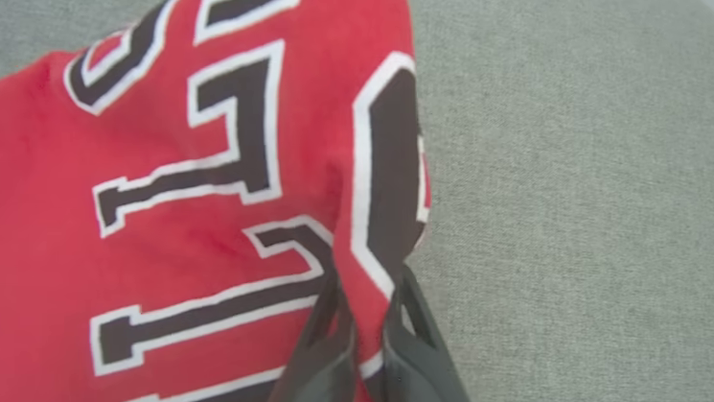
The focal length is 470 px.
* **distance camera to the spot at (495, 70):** 239 millimetres
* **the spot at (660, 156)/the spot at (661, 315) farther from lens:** the spot at (660, 156)
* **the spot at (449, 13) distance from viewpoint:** 247 millimetres
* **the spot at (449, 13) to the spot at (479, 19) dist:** 17 millimetres
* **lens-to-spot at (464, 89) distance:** 228 millimetres
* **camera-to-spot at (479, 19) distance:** 251 millimetres
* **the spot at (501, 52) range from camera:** 245 millimetres
